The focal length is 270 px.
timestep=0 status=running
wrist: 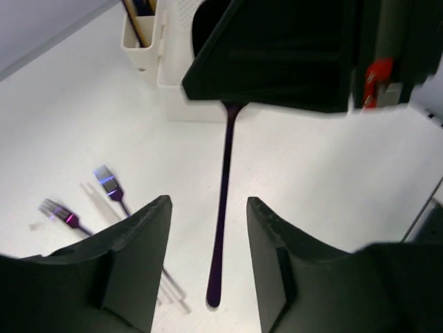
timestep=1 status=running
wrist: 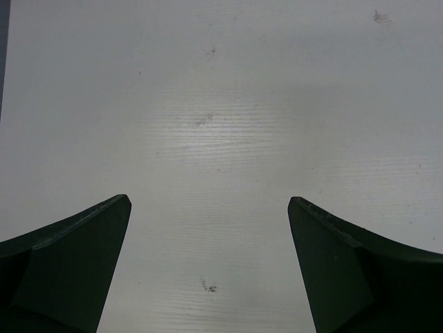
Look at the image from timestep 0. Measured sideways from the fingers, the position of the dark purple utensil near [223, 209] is 1 cm right.
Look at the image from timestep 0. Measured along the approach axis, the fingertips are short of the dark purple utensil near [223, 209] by 15 cm.
